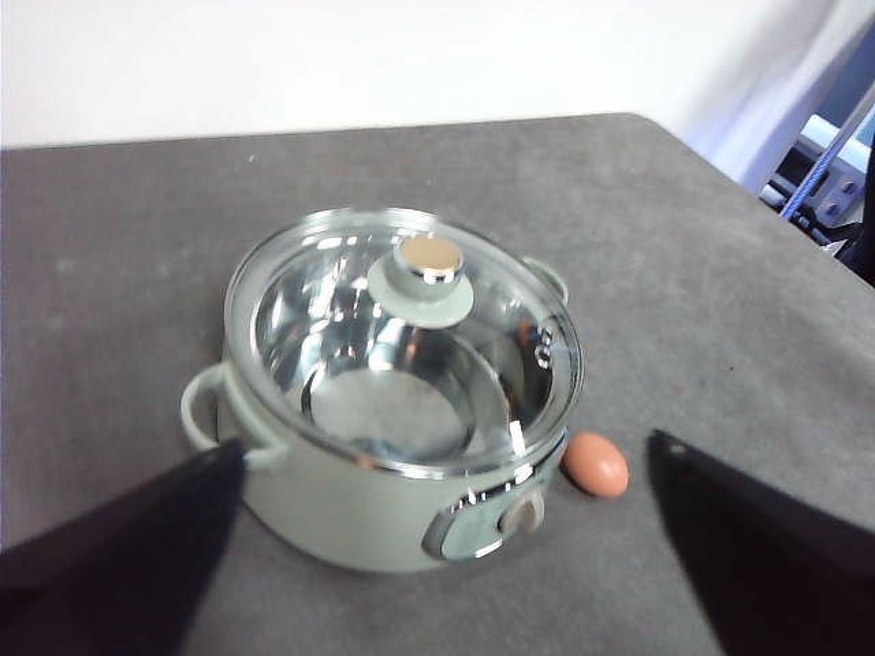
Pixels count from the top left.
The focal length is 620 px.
(1) From the camera's view, which of left or right makes the statement 'the lid lies to the ___ of the egg at column 594, row 463' true?
1: left 2: right
Solution: 1
(2) On a slide of this picture viewed from its printed side, which way from the egg at column 594, row 463 is the lid, right or left?
1: right 2: left
Solution: 2
